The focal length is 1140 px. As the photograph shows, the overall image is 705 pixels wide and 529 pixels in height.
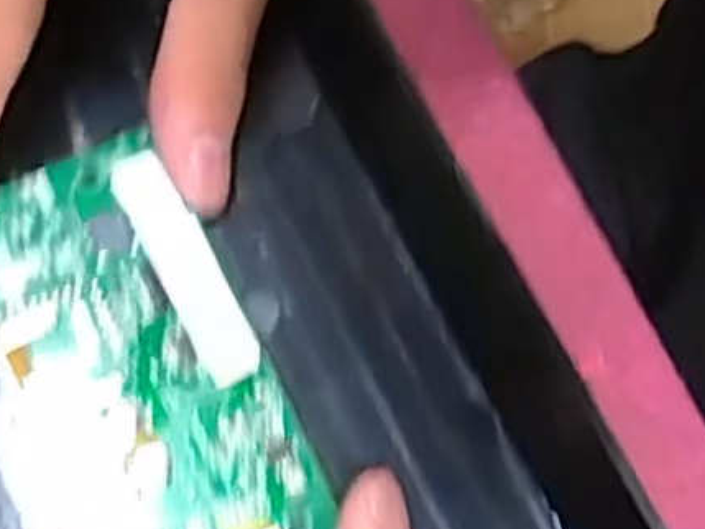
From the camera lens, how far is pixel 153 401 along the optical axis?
0.742ft

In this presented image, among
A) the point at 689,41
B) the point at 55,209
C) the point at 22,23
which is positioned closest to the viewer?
the point at 22,23

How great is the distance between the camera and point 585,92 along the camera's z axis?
0.480m

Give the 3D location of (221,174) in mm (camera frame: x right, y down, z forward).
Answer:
(-27, -18, 236)

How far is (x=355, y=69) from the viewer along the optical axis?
276 mm

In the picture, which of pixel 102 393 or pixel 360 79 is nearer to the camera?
pixel 102 393

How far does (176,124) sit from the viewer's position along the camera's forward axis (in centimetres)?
23.2

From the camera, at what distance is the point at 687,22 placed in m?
0.479

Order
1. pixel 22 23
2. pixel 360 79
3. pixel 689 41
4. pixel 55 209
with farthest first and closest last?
pixel 689 41, pixel 360 79, pixel 55 209, pixel 22 23

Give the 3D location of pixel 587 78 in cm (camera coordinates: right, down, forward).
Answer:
(9.9, -7.9, 49.1)

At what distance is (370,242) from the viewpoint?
0.820ft

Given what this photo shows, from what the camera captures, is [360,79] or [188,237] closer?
[188,237]

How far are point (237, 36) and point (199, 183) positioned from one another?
3.1cm

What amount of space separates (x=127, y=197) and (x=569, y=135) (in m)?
0.275

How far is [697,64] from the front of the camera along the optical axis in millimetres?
455

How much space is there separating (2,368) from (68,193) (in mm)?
38

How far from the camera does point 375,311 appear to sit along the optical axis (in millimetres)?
247

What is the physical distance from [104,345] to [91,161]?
39 mm

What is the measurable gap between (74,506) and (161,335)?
1.48 inches

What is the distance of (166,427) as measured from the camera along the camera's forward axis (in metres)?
0.225

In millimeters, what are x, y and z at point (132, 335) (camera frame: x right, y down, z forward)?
(-45, 14, 229)
